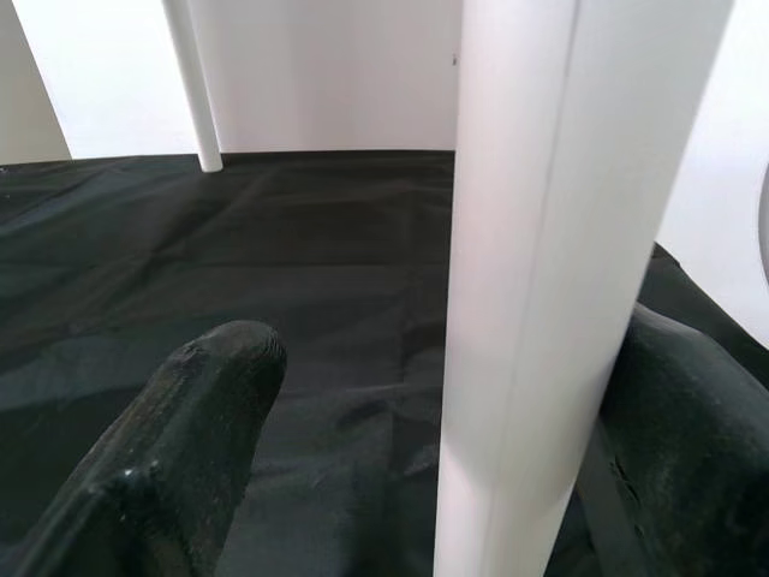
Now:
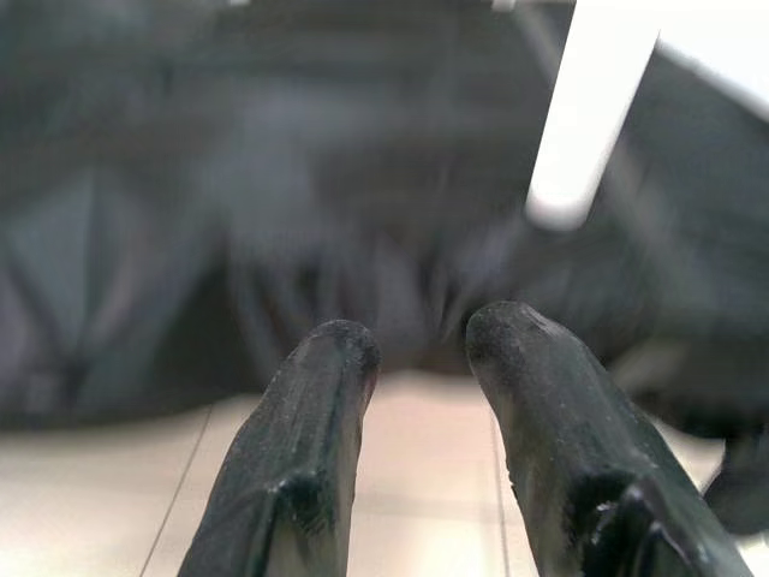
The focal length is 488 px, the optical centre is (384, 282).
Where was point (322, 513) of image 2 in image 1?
on the gripper
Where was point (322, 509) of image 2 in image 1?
on the gripper
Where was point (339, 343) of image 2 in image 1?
on the gripper
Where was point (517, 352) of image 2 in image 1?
on the gripper
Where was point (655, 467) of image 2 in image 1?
on the gripper
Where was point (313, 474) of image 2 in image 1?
on the gripper
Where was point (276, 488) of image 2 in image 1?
on the gripper
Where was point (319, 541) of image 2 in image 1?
on the gripper
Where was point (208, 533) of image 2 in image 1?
on the gripper
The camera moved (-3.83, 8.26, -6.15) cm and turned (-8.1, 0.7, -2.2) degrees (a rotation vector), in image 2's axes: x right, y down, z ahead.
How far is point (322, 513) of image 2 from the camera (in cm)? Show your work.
Same point in image 1: it moves with the camera, so can't triangulate
Depth by eye ~ 6.1 cm
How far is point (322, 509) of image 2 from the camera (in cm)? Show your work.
Same point in image 1: it moves with the camera, so can't triangulate
Depth by eye ~ 6.0 cm
